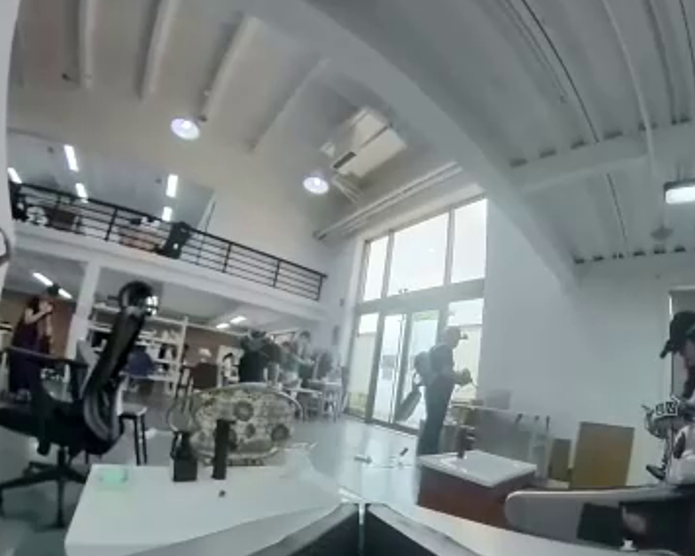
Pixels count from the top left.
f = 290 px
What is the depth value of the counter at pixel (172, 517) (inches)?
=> 16.4 in
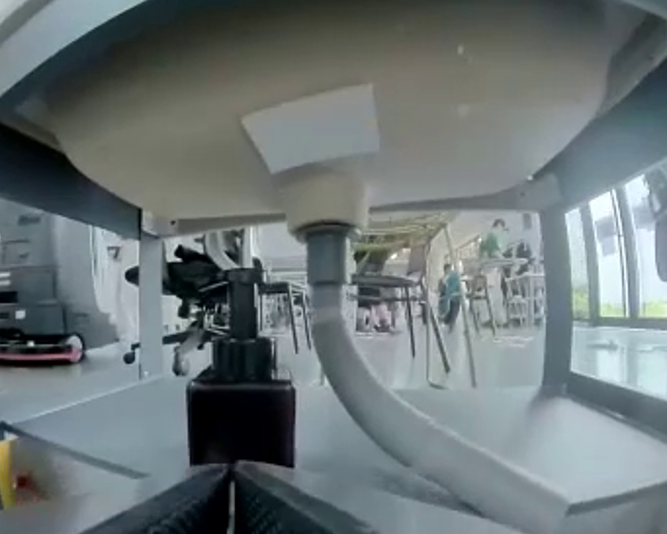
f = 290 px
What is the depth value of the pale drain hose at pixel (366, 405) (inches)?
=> 8.2 in
